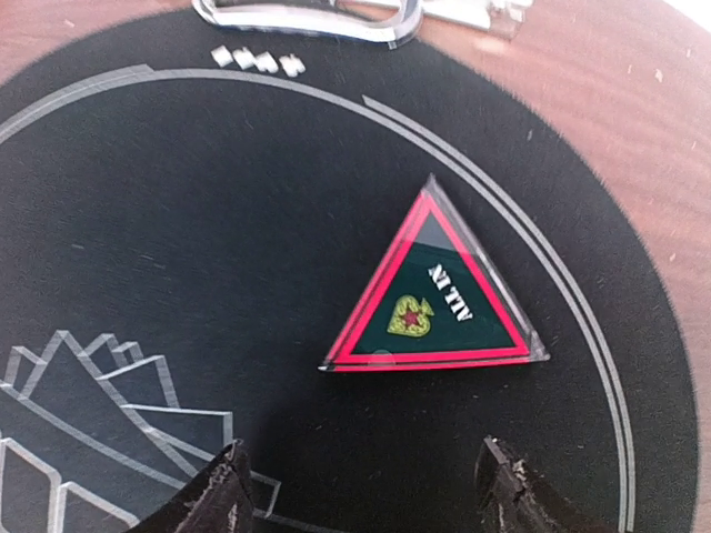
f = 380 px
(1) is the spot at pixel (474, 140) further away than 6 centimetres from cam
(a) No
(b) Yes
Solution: (b) Yes
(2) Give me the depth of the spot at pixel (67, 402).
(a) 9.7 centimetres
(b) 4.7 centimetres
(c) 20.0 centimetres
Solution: (a) 9.7 centimetres
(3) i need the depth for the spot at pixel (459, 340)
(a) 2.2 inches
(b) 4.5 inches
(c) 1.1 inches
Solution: (b) 4.5 inches
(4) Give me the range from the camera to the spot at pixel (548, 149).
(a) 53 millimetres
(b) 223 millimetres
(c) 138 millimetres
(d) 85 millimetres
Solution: (c) 138 millimetres
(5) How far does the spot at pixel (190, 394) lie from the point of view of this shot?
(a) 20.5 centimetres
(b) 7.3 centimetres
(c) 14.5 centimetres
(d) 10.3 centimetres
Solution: (d) 10.3 centimetres
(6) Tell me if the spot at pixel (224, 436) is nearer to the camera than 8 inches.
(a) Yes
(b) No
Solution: (a) Yes
